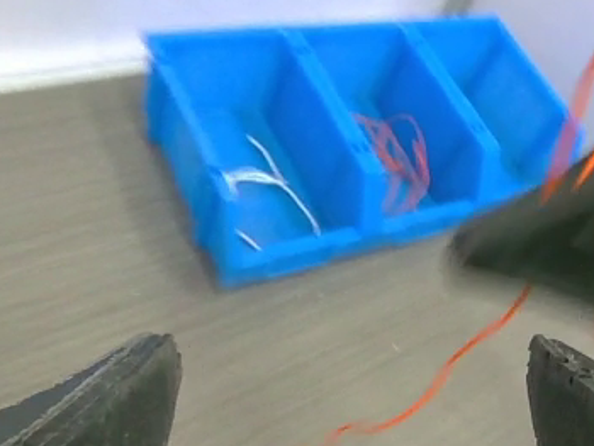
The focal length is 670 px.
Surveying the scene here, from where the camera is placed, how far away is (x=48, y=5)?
70.7 centimetres

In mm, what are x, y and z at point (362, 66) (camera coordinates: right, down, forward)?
(79, -184, 801)

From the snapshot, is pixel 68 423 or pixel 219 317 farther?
pixel 219 317

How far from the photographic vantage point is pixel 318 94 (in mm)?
668

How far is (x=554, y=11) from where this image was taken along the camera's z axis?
88.7cm

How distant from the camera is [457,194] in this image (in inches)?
28.99

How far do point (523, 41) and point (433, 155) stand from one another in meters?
0.30

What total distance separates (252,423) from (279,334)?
0.09 metres

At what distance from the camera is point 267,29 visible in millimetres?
699

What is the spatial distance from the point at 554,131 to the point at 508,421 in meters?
0.36

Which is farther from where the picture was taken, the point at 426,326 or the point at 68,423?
the point at 426,326

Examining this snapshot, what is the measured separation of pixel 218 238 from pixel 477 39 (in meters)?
0.46

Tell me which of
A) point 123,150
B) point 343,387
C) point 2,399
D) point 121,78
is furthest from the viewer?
point 121,78

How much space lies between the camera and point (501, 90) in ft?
2.79

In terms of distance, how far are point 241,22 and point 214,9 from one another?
0.158ft

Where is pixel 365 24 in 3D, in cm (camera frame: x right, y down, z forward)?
(7.8, -22.1, 75.6)

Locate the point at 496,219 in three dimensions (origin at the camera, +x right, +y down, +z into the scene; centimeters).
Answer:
(5.5, -0.1, 18.0)

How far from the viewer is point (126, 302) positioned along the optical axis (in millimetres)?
605

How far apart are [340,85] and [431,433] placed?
42.5cm

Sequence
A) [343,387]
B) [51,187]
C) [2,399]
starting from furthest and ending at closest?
[51,187] → [343,387] → [2,399]

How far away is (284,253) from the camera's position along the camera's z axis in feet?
2.01

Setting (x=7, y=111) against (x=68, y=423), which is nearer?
(x=68, y=423)

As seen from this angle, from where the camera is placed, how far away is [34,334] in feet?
1.86
